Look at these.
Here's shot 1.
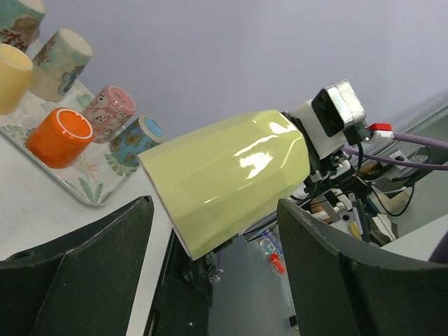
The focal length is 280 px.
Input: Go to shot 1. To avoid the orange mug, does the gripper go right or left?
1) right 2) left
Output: 1)
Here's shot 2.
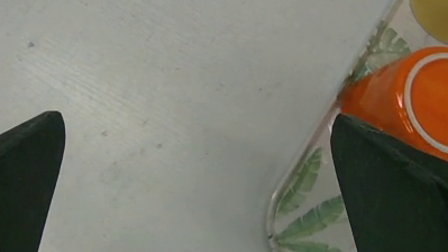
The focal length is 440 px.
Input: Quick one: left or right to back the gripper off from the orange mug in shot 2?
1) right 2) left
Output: 2)
